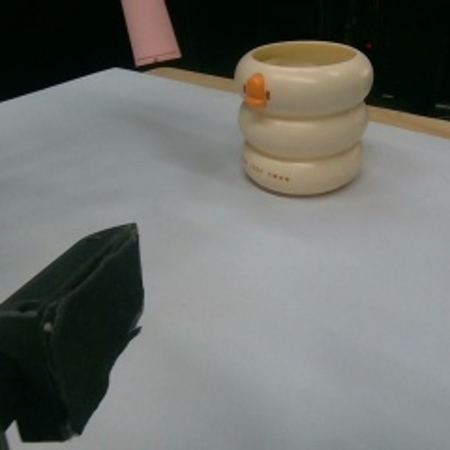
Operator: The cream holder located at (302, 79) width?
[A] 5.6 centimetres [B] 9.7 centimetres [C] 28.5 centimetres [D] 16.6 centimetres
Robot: B
